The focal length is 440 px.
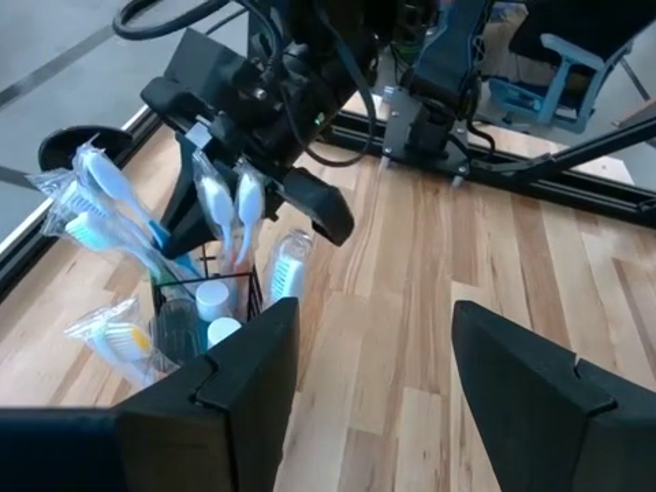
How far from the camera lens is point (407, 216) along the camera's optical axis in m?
0.564

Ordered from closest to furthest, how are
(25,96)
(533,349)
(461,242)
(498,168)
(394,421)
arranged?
(533,349) → (394,421) → (461,242) → (498,168) → (25,96)

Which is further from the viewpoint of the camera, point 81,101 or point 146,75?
point 146,75

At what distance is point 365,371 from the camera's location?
402 mm

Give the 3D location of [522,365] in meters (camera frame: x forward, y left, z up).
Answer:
(0.072, -0.032, -0.020)

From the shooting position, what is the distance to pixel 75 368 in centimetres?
36.4

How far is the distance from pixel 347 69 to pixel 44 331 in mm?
332

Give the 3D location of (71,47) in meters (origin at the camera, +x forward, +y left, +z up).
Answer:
(2.349, 1.340, 1.042)

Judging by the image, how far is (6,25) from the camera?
7.853 feet

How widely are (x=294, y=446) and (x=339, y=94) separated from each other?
26.8 centimetres

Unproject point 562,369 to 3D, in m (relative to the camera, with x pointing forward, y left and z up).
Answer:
(0.069, -0.037, -0.020)

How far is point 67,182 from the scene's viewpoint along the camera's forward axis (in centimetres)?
26.2

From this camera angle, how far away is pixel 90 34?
246.1 centimetres

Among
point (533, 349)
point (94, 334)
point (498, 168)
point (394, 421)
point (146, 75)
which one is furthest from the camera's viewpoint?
point (146, 75)

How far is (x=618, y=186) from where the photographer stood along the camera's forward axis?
0.657m

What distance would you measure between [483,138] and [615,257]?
25.0 cm

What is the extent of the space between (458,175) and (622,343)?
0.944 feet

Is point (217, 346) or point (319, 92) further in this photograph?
point (319, 92)

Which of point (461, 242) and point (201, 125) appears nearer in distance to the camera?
point (201, 125)

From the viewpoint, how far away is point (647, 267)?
22.43 inches

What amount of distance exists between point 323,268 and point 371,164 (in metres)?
0.214

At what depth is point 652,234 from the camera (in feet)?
2.037

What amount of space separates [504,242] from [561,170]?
144mm
